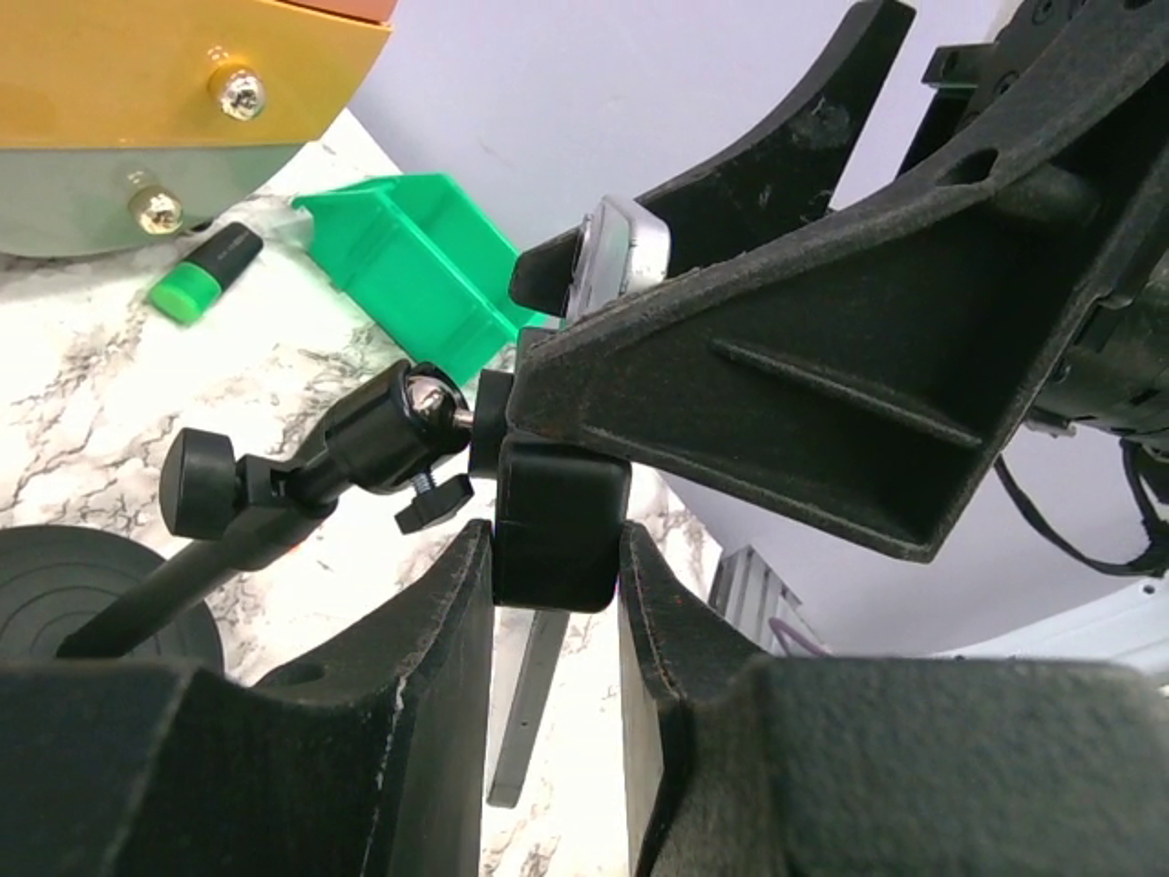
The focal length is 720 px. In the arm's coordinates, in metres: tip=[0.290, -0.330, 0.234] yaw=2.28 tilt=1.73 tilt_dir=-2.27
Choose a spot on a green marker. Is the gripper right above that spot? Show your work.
Green marker: pixel (201, 278)
Where the gripper would land: (558, 538)
Offset right in the image ≈ -0.111 m
Offset up in the image ≈ 0.269 m
Image right, in the arm's axes = (cos(yaw), sin(yaw)) = (cos(2.28), sin(2.28)) = (-0.651, 0.759)
Image up, in the arm's axes = (-sin(yaw), cos(yaw)) = (-0.759, -0.651)
Move = offset right · image right + offset up · image up = -0.111 · (-0.651, 0.759) + 0.269 · (-0.759, -0.651) = (-0.132, -0.259) m
New position = tip + move = (0.290, -0.330) + (-0.132, -0.259) = (0.158, -0.589) m
Distance to move = √((-0.132)² + (-0.259)²) = 0.291 m
Lined up (within 0.02 m)? 0.291 ≥ 0.02, so no
